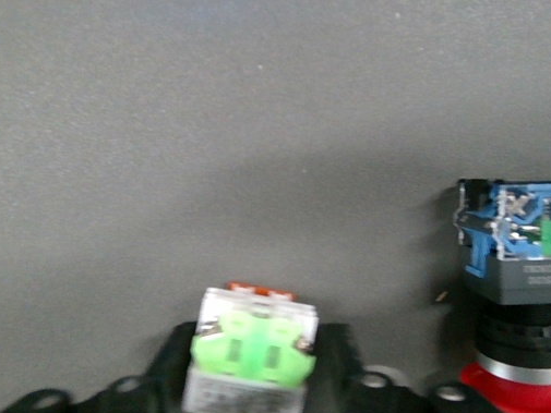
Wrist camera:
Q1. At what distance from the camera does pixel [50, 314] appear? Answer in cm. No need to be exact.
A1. approx. 16 centimetres

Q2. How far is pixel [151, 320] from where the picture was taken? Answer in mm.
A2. approx. 160 millimetres

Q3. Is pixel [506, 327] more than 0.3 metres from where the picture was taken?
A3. nope

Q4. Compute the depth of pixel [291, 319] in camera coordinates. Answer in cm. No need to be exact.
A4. approx. 14 centimetres

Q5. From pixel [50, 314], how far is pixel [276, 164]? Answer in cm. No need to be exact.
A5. approx. 10 centimetres

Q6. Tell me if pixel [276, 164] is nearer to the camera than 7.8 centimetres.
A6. nope

